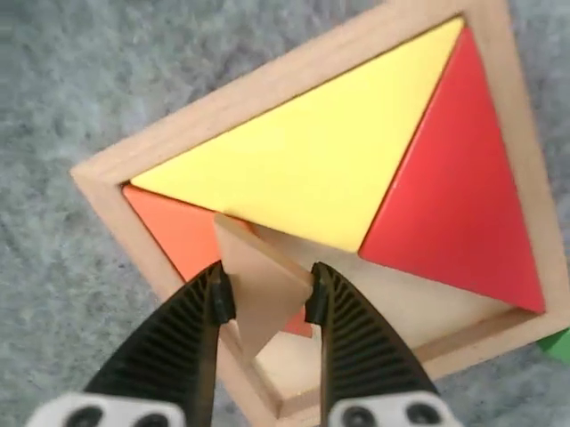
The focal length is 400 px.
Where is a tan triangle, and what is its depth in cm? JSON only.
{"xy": [257, 257], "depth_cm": 11.2}
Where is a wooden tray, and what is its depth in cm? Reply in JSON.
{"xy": [295, 67], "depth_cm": 10.7}
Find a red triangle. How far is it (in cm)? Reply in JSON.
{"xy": [454, 204], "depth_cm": 12.5}
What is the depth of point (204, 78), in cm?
11.7
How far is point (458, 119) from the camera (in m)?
0.116
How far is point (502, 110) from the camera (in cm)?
11.7
